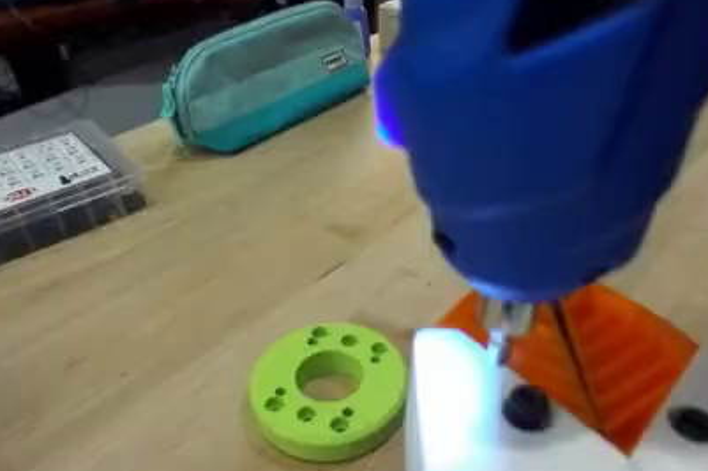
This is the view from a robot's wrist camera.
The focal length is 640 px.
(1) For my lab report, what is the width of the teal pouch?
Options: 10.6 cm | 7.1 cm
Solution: 10.6 cm
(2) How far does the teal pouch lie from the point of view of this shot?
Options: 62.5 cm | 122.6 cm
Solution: 62.5 cm
